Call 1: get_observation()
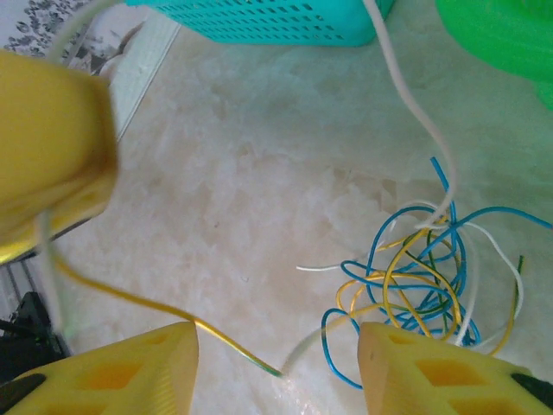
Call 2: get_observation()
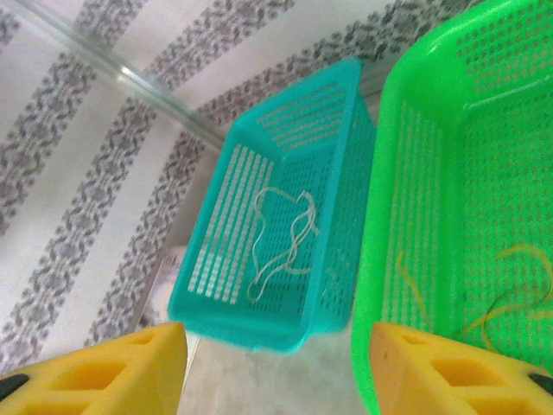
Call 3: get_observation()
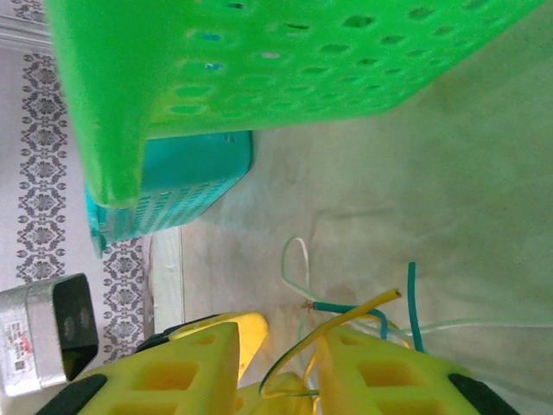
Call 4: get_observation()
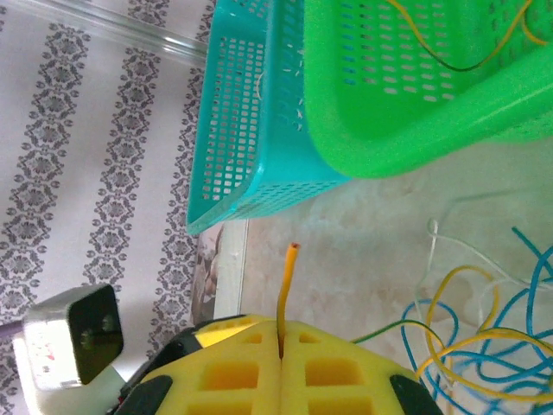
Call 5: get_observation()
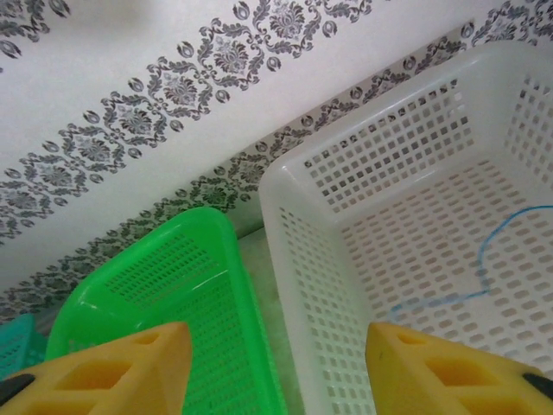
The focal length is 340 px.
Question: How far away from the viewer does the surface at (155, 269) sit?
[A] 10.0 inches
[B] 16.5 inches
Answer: B

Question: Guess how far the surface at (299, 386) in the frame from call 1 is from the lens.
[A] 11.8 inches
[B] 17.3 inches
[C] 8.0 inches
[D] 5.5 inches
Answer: C

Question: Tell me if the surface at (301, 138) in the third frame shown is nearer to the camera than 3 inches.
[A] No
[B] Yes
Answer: A

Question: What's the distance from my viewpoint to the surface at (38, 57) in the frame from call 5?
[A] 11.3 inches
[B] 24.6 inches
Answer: A

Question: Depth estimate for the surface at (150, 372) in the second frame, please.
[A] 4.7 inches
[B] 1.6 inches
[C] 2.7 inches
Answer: C

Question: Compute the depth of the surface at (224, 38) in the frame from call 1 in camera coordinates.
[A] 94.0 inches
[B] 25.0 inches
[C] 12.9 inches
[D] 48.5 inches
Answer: C

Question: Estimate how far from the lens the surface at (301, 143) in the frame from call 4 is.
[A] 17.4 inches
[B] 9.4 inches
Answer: B

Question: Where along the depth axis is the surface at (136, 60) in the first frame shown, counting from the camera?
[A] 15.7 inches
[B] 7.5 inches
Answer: A

